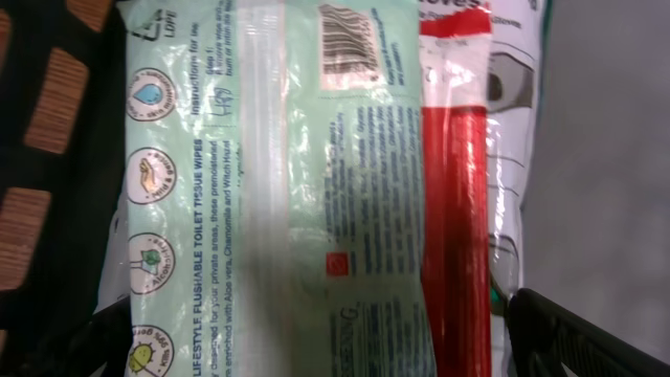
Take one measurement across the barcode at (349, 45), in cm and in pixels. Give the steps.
Physical span ≈ 1.4 cm
Opposite edges: (321, 47), (375, 44)
Apparent span = sqrt((375 - 321)^2 + (47 - 44)^2) = 54 px
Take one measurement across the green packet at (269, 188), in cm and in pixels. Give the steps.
Physical span ≈ 6.8 cm
Opposite edges: (126, 191), (422, 185)
Apparent span = sqrt((422 - 126)^2 + (191 - 185)^2) = 296 px
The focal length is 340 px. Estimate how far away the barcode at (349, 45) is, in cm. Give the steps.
Distance from the camera = focal length * physical span / apparent span = 340 * 1.4 / 54 = 8.8 cm
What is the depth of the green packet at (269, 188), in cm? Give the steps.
Distance from the camera = focal length * physical span / apparent span = 340 * 6.8 / 296 = 7.8 cm
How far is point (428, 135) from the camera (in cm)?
9.2
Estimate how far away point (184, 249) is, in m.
0.07
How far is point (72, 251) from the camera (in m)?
0.10
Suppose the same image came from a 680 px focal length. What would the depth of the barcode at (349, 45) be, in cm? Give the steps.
Distance from the camera = focal length * physical span / apparent span = 680 * 1.4 / 54 = 17.6 cm
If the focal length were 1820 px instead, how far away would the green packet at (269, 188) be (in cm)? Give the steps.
Distance from the camera = focal length * physical span / apparent span = 1820 * 6.8 / 296 = 41.8 cm
